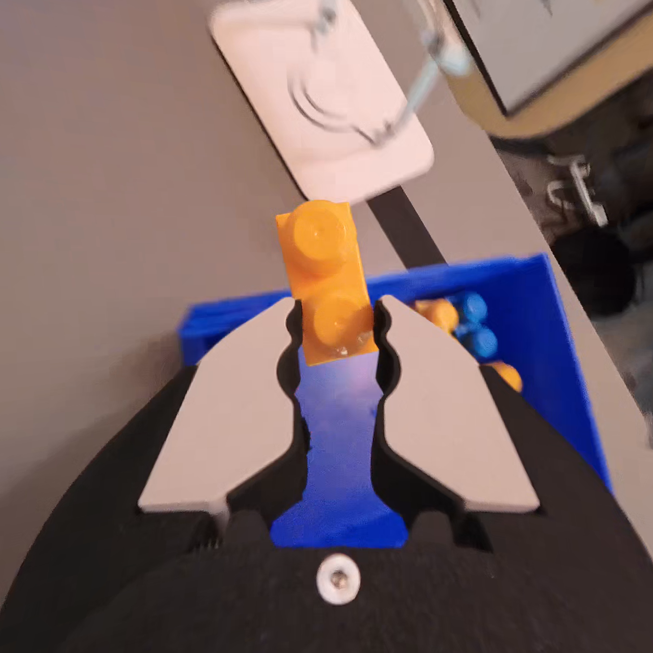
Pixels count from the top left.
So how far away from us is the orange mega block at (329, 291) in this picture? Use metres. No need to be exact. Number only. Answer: 0.13
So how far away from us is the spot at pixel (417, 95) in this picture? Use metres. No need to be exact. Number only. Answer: 0.30
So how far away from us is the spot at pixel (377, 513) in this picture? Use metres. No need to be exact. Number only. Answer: 0.33
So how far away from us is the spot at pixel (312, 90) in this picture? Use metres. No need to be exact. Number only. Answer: 0.36
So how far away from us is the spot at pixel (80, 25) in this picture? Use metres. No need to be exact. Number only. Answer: 0.32
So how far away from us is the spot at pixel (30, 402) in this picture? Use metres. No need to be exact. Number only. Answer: 0.27
